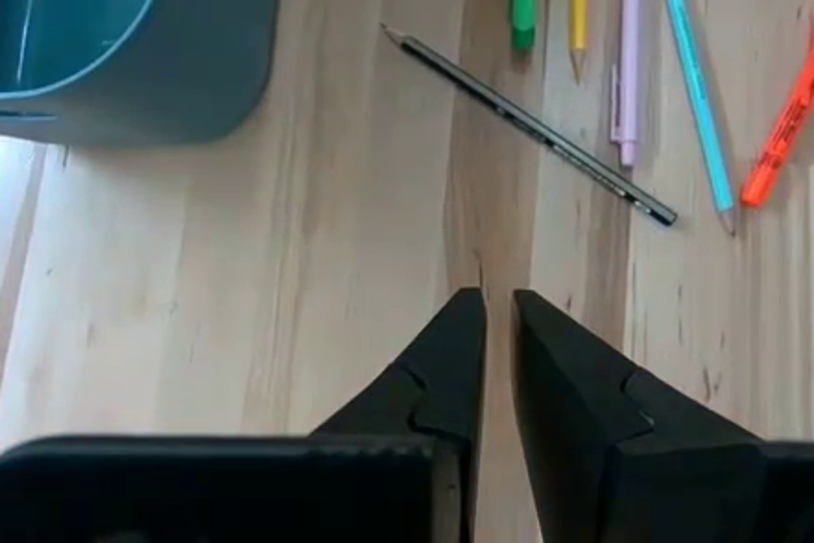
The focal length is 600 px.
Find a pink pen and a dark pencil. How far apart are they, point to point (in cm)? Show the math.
Pink pen: pixel (624, 74), depth ≈ 28.6 cm
Dark pencil: pixel (493, 100), depth ≈ 29.3 cm
Offset in the image plane ≈ 6.3 cm
Depth offset = 29.3 - 28.6 = 0.7 cm
Straight-line distance = √(offset in the image plane² + depth offset²) = √(6.3² + 0.7²) = 6.3 cm
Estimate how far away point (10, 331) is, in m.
0.31
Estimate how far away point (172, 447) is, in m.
0.04
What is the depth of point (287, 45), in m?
0.32
